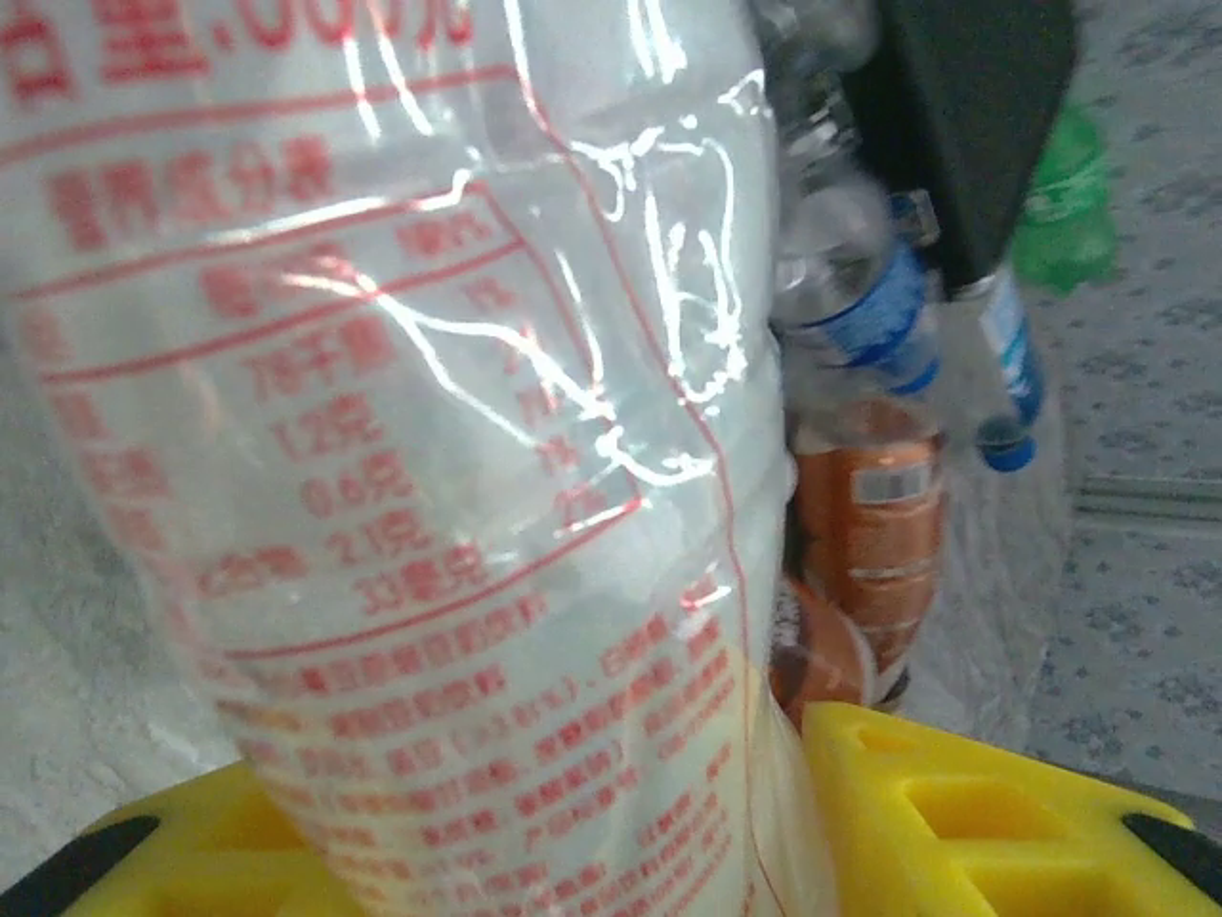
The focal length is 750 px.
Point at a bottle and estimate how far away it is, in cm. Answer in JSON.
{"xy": [1066, 228], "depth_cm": 49.2}
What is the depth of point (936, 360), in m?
0.349
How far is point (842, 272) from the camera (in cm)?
25.9
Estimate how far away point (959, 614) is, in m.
0.500
